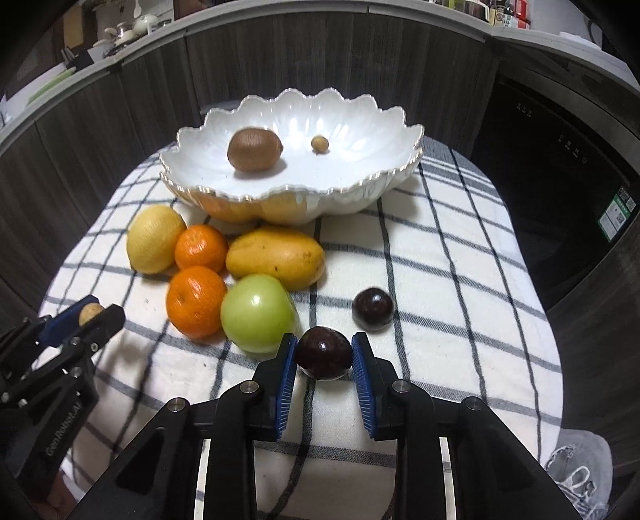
[request] depth from camera for the point at (443, 211)
Use centimeters. Roughly is fine.
[reply] 24
[request] Depth-wise, the point at (204, 264) or the point at (502, 232): which comes first?
[reply] point at (204, 264)
[request] Which is farther out, the point at (407, 141) or the point at (327, 209)?
[reply] point at (407, 141)
[request] Check whether the distance from the camera to the point at (431, 245) exceeds 10cm.
[reply] yes
[request] Between the point at (409, 246) and the point at (204, 264), what's the distance, in centimeters? Roughly is fine.
[reply] 17
